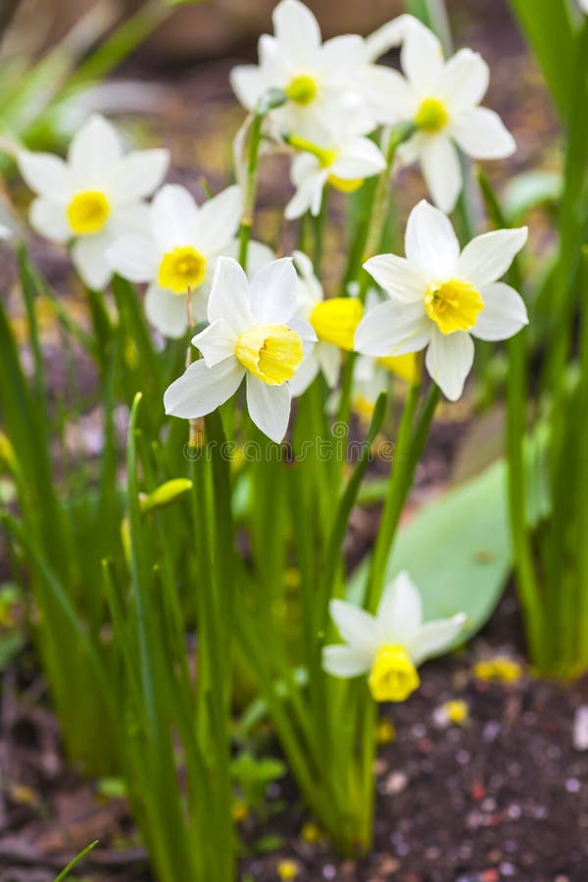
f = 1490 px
Question: how long is the thing, the white flower petal at (203, 388)
I need it in mm. Leave out the unit.
Answer: 27

Question: What's the white flower petal at (203, 388)'s width, in mm? Leave out the unit.
Answer: 16

Question: Checking: how far is the white daffodil flower at (443, 296) from my camera right now, in mm? Leave out the unit.
Answer: 491

Question: Jaw opening for the white daffodil flower at (443, 296), in mm? Leave out the unit.
Answer: 52

